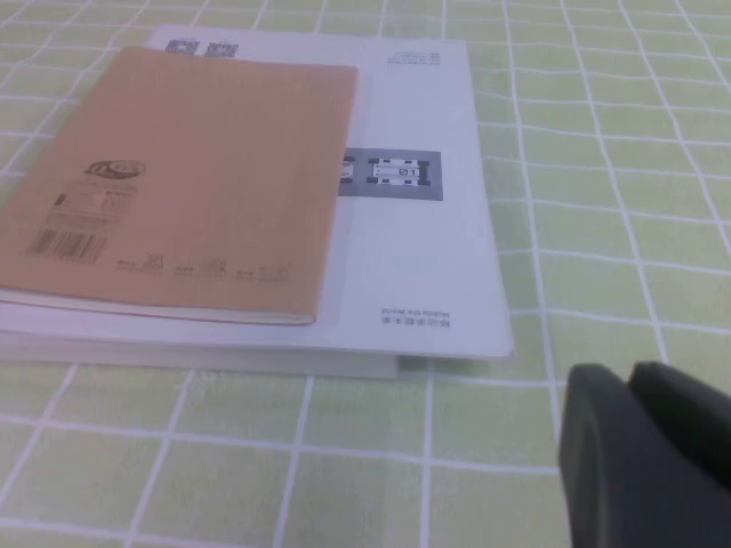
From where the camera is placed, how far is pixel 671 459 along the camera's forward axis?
3.22 inches

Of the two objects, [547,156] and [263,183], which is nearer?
[263,183]

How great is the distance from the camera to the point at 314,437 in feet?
0.84

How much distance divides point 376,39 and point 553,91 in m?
0.12

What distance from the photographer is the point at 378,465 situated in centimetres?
24.7

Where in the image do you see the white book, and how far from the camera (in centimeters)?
[423, 252], 30.5 centimeters

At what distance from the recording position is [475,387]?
0.896 feet

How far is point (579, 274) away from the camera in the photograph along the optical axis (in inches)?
12.66

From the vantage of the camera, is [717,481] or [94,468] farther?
[94,468]

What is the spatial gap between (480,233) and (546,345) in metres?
0.06

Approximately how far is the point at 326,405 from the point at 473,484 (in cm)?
6.2

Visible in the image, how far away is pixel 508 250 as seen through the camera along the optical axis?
334 millimetres

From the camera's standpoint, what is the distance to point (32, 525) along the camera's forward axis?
23.0 cm

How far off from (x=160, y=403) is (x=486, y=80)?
31.3 cm

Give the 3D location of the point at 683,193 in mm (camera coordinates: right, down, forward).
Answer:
(173, -47, 369)

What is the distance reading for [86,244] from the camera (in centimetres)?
29.0

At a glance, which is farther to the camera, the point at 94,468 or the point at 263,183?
the point at 263,183

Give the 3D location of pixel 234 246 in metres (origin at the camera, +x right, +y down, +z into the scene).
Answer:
(-0.052, -0.015, 0.294)
